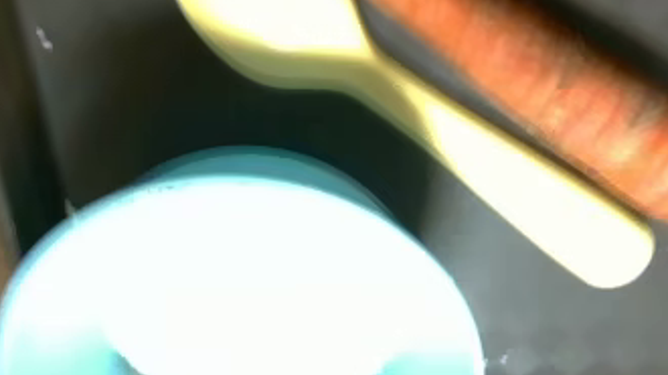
the depth at the surface at column 515, row 9 in centimetres? No need to be exact. That's 15 cm.
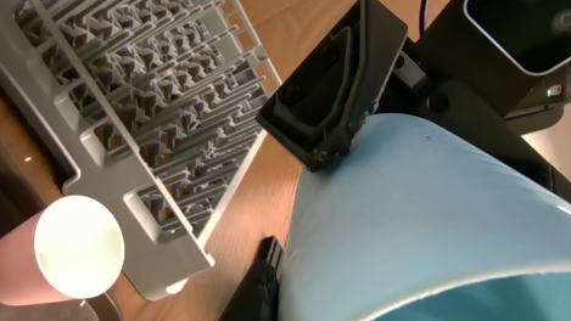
the depth at the surface at column 382, row 72 in centimetres? No need to be exact. That's 12 cm.
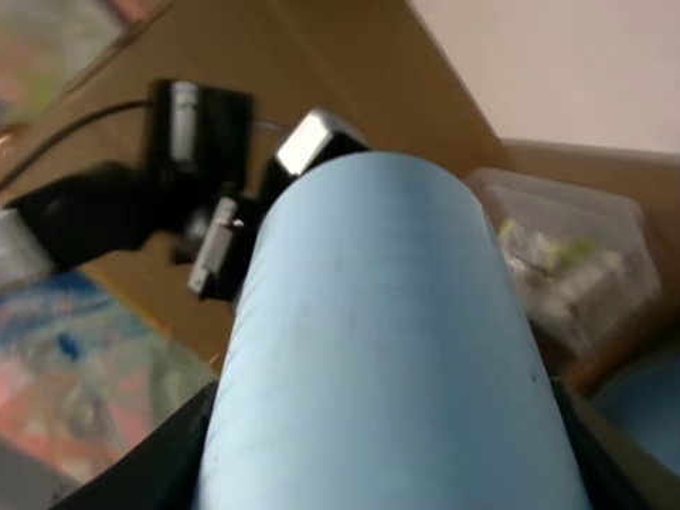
the depth at the surface at column 302, row 138 in centimetres? No need to be exact. That's 27 cm.
